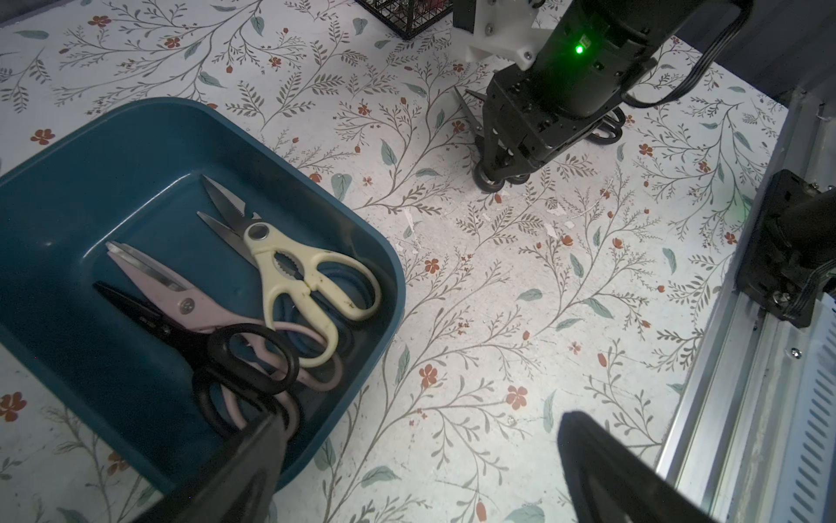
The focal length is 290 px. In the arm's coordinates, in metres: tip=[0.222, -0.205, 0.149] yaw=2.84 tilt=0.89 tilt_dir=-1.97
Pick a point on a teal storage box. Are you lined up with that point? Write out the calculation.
Teal storage box: pixel (135, 113)
Spot straight below the gripper: (397, 411)
Error right in the picture: about -0.195 m
Error up in the picture: about 0.182 m
Picture right, in the arm's axes = (cos(yaw), sin(yaw)) = (cos(2.84), sin(2.84)) = (-0.955, 0.297)
Picture up, in the arm's axes = (-sin(yaw), cos(yaw)) = (-0.297, -0.955)
Move = error right * picture right + error up * picture up = -0.195 * (-0.955, 0.297) + 0.182 * (-0.297, -0.955) = (0.132, -0.232) m
Goal = tip + move = (0.222, -0.205) + (0.132, -0.232) = (0.354, -0.437) m
Length of the move = sqrt(0.132^2 + (-0.232)^2) = 0.267 m
Lined up (within 0.02 m)? 0.267 >= 0.02, so no
